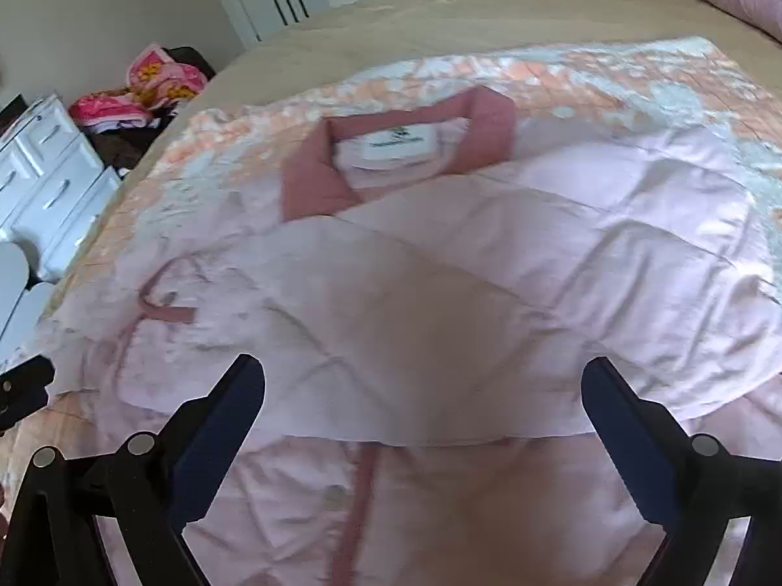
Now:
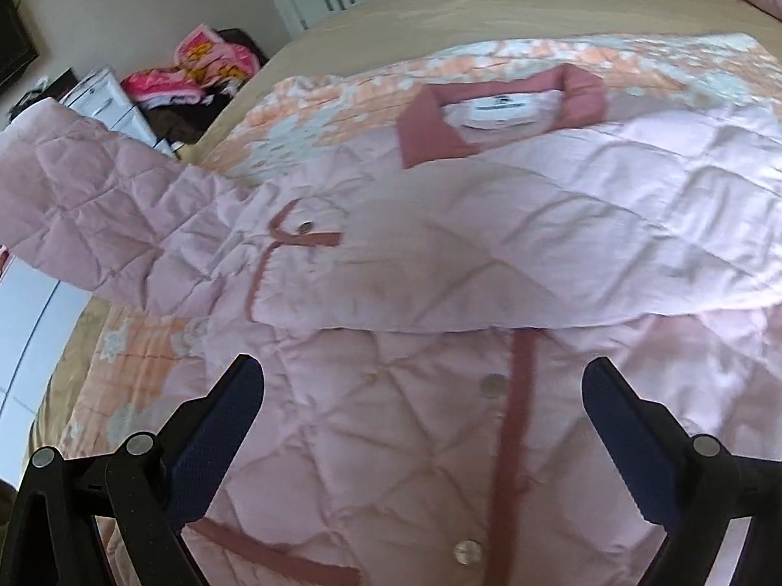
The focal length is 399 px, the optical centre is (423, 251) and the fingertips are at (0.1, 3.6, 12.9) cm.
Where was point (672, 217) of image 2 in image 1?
[566, 301]
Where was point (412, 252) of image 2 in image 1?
[255, 340]
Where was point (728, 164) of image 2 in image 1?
[657, 217]
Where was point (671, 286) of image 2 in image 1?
[547, 404]
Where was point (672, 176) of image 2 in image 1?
[572, 240]
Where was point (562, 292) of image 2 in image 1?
[399, 405]
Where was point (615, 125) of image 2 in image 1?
[512, 167]
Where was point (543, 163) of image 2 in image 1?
[410, 224]
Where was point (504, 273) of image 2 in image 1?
[338, 376]
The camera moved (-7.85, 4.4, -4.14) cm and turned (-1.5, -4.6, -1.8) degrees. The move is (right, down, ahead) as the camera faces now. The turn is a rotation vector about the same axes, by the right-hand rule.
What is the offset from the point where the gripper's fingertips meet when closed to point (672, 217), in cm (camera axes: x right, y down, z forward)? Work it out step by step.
Match in image 1: (566, 301)
Lens distortion: too large to triangulate
Estimated depth ≈ 22.3 cm
Right of the camera ≈ 16.3 cm
Down from the camera ≈ -2.2 cm
From the fingertips = (right, down, depth) − fingertips = (16.3, -2.2, 22.3) − (0.1, 3.6, 12.9) = (16.2, -5.8, 9.4) cm
Between the fingers? no
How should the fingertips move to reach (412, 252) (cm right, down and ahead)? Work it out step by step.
Match in image 1: (255, 340)
Lens distortion: too large to triangulate
Estimated depth ≈ 26.9 cm
Right of the camera = (x − centre x) × depth / focal length = (412 − 423) × 26.9 / 399 = -0.7 cm
Down from the camera = (y − centre y) × depth / focal length = (252 − 251) × 26.9 / 399 = 0.1 cm
From the fingertips = (right, down, depth) − fingertips = (-0.7, 0.1, 26.9) − (0.1, 3.6, 12.9) = (-0.8, -3.5, 14.0) cm
Between the fingers? no
